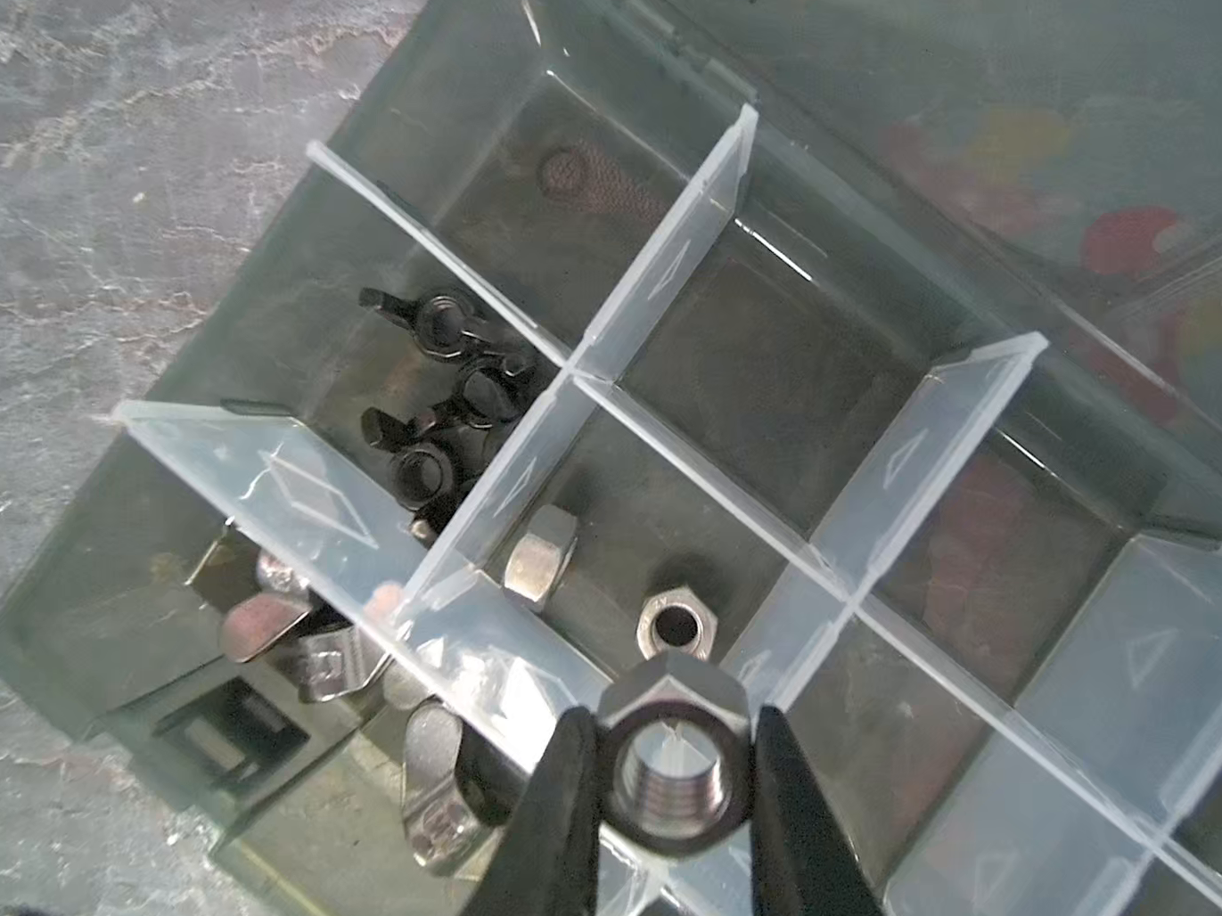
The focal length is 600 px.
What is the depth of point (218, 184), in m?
0.19
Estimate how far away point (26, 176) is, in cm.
19.0
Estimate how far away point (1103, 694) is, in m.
0.15
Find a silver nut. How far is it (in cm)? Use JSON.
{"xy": [676, 625], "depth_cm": 17.1}
